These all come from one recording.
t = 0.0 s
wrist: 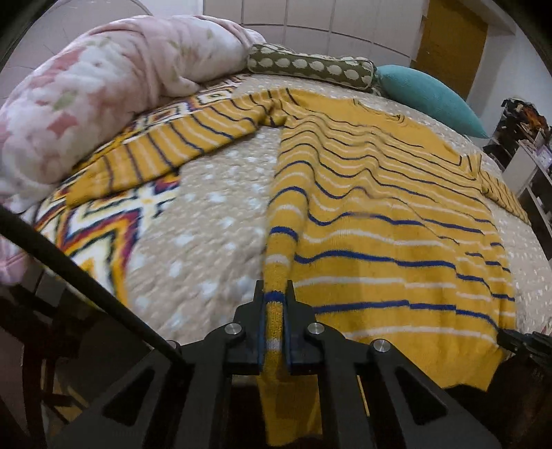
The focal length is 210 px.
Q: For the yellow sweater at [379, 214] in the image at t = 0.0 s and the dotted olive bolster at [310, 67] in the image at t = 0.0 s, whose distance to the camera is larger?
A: dotted olive bolster
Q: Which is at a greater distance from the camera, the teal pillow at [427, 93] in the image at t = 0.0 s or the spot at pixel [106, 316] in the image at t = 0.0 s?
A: teal pillow at [427, 93] in the image at t = 0.0 s
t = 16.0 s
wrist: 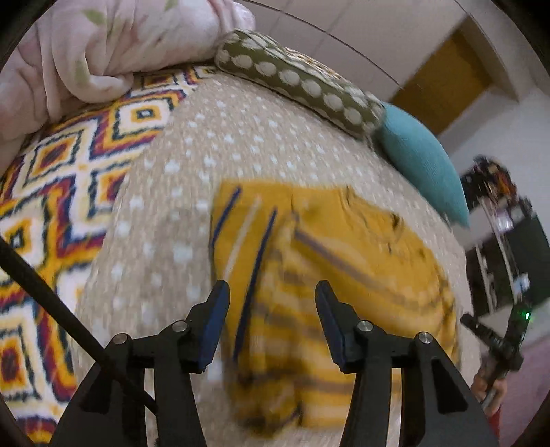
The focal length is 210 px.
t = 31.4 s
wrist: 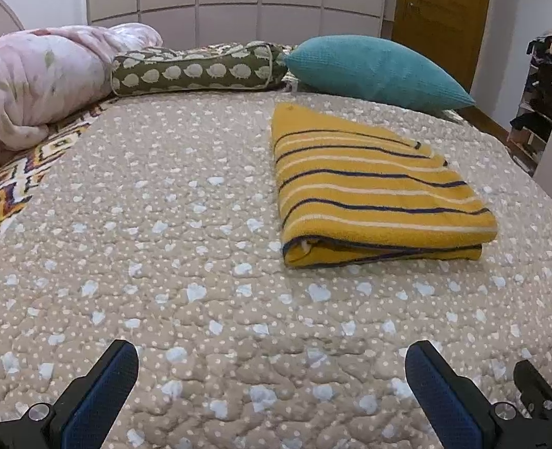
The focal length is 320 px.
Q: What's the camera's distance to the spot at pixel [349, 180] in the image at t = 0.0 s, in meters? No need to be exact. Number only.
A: 0.22
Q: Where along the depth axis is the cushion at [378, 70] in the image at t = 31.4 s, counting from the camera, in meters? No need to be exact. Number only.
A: 0.58
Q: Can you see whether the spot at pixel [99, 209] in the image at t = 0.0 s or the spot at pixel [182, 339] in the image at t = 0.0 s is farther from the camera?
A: spot at pixel [99, 209] in the image at t = 0.0 s
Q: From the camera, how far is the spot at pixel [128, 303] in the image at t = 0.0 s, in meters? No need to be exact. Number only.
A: 0.13
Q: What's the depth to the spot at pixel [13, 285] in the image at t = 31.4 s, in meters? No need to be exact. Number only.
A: 0.22
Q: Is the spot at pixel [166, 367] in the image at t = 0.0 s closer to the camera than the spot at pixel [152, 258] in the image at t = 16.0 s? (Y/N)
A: Y
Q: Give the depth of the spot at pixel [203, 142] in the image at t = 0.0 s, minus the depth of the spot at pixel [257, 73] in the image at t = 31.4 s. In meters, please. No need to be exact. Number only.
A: -0.36
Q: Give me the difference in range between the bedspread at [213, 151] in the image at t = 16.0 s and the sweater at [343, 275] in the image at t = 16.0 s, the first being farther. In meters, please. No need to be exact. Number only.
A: 0.06
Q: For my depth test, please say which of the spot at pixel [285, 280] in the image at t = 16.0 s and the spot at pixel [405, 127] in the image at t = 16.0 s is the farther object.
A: spot at pixel [405, 127] in the image at t = 16.0 s
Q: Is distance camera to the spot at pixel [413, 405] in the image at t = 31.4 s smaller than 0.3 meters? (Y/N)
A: Y
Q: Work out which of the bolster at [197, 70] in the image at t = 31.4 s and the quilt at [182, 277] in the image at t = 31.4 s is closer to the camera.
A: quilt
